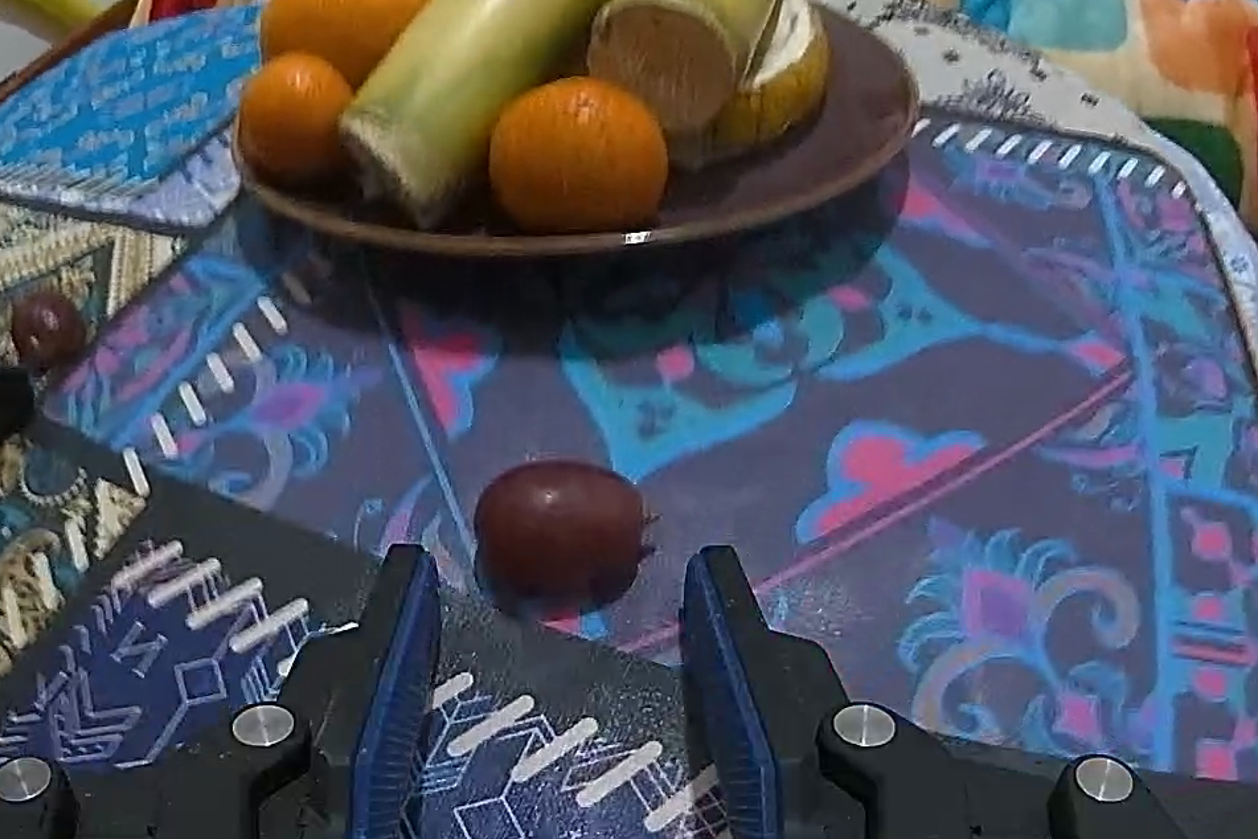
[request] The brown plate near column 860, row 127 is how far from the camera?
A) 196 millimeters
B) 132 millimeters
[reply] A
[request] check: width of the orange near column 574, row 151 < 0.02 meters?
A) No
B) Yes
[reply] A
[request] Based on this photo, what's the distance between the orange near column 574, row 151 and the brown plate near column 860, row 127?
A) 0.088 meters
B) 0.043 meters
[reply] A
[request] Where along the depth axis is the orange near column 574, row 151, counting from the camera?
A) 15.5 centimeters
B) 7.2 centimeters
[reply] A
